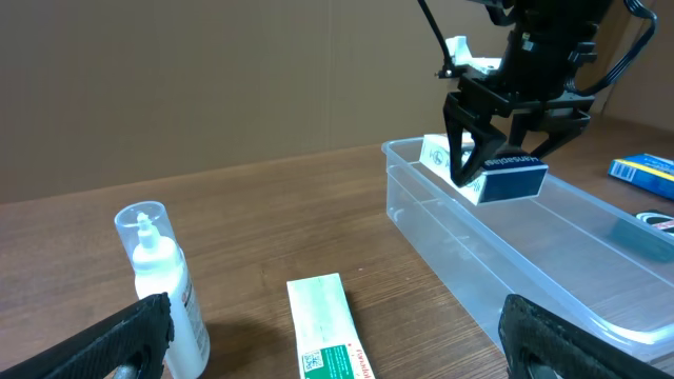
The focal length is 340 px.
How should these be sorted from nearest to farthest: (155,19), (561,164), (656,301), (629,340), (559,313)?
(629,340)
(559,313)
(656,301)
(155,19)
(561,164)

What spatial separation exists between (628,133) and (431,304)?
757 millimetres

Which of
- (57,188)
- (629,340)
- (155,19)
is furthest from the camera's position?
(57,188)

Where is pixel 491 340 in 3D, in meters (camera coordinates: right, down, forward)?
(0.131, 0.129, 0.292)

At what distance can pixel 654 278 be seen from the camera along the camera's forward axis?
0.267 m

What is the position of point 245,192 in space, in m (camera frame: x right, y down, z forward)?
(-0.142, 0.003, 0.526)

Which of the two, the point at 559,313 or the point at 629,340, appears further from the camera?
the point at 559,313

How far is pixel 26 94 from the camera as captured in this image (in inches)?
17.56

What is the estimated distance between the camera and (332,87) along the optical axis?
0.610m

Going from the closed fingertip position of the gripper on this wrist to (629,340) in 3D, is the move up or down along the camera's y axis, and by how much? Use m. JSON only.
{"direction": "down", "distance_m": 0.048}

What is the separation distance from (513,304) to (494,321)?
234mm

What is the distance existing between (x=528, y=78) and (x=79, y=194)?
610 millimetres

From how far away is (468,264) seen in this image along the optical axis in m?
0.311

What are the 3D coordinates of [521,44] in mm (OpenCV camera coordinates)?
(145, -115, 267)

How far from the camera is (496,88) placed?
0.283m

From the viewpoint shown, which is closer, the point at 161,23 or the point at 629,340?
the point at 629,340

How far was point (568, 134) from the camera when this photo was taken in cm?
30.7

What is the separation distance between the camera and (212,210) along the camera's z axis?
0.480m

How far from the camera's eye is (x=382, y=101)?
26.20 inches

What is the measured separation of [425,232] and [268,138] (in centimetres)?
35.0

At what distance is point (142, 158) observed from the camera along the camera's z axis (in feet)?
1.775

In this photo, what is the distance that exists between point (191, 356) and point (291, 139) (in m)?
0.436

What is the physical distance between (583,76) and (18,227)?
116.9 centimetres

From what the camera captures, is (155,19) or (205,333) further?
(155,19)

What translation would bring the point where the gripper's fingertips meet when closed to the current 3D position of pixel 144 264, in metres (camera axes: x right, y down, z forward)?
(-0.120, 0.013, 0.118)

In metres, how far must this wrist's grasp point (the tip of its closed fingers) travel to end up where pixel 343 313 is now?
0.201

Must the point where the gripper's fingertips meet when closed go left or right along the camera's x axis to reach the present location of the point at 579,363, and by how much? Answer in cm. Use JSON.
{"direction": "right", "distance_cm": 4.7}
